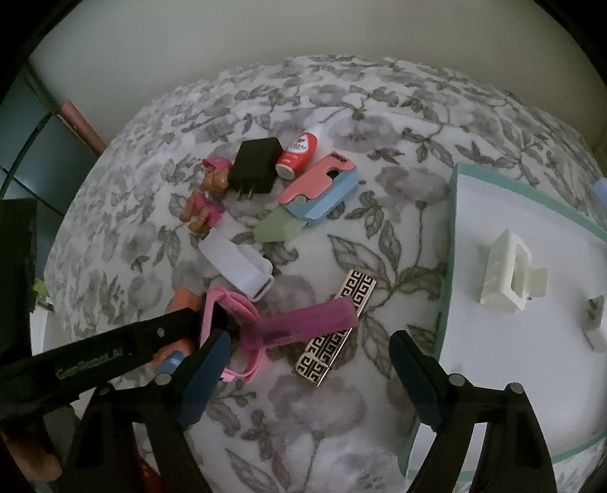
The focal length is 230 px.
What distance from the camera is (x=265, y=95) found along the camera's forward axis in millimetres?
291

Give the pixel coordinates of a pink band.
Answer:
[224, 315]

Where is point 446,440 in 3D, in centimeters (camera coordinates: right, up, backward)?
(4.0, -4.9, -4.4)

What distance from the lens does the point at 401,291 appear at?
6.13 inches

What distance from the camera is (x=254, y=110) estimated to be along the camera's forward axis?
10.45 inches

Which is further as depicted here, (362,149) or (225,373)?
(362,149)

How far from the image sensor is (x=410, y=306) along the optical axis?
151 mm

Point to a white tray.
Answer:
(531, 341)

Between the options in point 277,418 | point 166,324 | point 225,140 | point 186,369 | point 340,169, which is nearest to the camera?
point 186,369

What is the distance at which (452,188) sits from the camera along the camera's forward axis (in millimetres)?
157

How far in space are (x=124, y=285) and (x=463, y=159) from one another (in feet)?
1.325

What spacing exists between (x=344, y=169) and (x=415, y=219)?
0.071m

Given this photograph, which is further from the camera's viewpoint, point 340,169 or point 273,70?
point 273,70

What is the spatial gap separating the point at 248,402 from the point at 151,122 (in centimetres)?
62.5

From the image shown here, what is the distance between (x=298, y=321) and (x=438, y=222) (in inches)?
5.26

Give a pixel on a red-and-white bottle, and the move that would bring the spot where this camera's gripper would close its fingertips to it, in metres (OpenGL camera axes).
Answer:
[300,154], offset (-0.008, 0.141, -0.070)

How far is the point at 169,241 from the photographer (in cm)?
22.1

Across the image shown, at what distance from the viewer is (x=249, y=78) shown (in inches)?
13.50

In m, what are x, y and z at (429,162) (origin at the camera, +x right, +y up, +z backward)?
(0.118, 0.102, -0.187)

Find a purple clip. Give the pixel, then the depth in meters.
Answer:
(304, 326), 0.141 meters

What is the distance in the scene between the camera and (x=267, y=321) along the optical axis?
14.8 cm

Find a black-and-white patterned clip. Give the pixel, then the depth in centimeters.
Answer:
(334, 330), 13.8 centimeters
